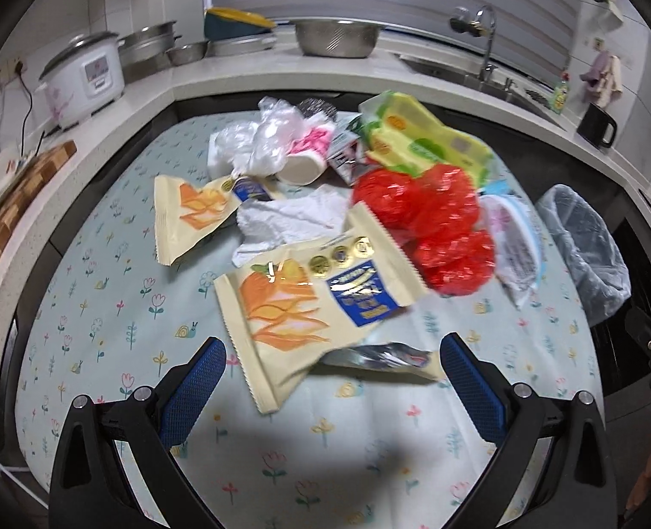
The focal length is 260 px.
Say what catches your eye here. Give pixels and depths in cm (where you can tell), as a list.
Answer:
- red bag (423, 221): 19.1 cm
- table (95, 281)
- cream wrapper (295, 307): 17.2 cm

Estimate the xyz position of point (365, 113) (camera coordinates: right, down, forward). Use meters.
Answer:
(0.043, -0.163, 0.250)

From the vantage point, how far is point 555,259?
0.238 metres

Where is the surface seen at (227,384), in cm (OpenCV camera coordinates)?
(-6.9, 8.5, 16.3)

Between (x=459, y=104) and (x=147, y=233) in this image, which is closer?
(x=147, y=233)

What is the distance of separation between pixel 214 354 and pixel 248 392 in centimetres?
8.0

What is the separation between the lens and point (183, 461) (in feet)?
0.405

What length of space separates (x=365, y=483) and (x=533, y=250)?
0.238 m

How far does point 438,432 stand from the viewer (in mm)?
143

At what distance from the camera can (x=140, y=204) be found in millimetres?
280

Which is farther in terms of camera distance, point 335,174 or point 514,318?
point 335,174

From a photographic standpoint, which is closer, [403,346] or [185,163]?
[403,346]

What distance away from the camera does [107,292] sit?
0.650ft

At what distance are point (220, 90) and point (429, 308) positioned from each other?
0.567m

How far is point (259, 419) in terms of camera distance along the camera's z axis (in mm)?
150

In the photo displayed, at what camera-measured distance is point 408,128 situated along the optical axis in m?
0.256

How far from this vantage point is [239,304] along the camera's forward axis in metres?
0.172

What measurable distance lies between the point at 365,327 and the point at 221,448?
13.1 centimetres
